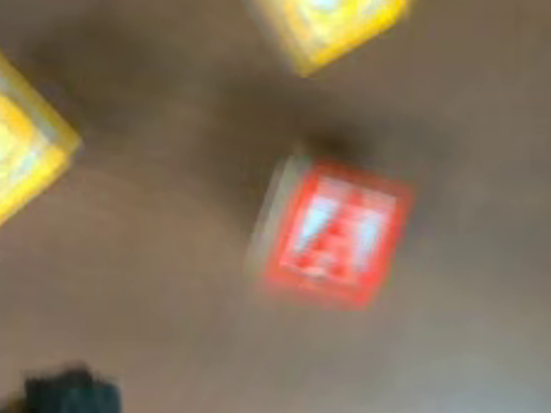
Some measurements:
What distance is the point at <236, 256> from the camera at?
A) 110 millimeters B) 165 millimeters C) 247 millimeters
C) 247 millimeters
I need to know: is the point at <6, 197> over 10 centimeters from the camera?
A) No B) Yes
B) Yes
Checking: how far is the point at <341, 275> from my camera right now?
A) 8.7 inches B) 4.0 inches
A) 8.7 inches
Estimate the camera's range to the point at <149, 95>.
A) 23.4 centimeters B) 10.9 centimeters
A) 23.4 centimeters
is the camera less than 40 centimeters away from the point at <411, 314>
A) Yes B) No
A) Yes
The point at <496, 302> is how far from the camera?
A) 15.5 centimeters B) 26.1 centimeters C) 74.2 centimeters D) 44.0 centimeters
B) 26.1 centimeters
